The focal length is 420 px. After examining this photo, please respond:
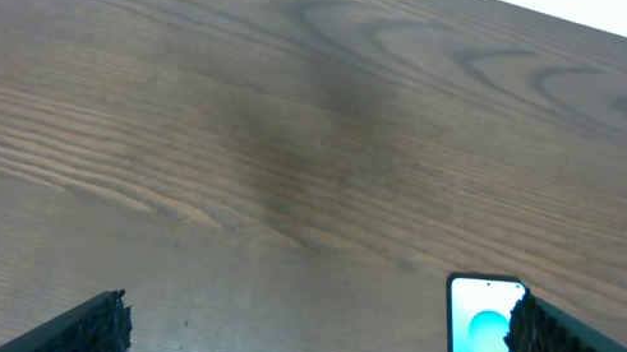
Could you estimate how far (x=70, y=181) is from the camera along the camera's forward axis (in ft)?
1.198

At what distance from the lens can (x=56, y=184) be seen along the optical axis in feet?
1.192

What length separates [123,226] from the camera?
1.178 feet

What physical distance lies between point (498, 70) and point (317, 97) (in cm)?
21.6

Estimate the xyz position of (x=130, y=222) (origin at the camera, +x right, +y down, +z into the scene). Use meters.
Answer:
(-0.157, 0.040, 0.361)

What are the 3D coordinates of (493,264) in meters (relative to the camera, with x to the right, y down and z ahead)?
(0.172, 0.085, 0.391)

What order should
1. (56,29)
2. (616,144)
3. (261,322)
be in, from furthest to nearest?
(616,144) → (56,29) → (261,322)

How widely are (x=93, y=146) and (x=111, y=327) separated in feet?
1.076

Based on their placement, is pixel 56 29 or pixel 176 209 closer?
pixel 176 209

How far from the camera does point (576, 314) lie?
0.386 metres

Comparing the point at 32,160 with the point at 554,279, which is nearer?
the point at 32,160

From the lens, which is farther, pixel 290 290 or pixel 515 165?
pixel 515 165

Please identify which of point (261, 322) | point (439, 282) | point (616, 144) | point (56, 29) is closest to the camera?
point (261, 322)

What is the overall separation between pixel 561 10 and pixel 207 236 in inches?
19.54

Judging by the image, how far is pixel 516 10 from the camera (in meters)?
0.501

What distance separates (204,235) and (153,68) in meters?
0.177

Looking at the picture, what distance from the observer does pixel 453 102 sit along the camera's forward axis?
44.5 centimetres

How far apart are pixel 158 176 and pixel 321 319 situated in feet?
0.628

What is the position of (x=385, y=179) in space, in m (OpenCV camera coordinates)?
(0.070, 0.003, 0.405)

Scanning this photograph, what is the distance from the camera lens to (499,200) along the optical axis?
0.414 metres

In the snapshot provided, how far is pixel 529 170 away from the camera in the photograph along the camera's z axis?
1.411ft

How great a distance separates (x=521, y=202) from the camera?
417 millimetres

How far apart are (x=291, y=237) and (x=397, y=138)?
0.149 meters
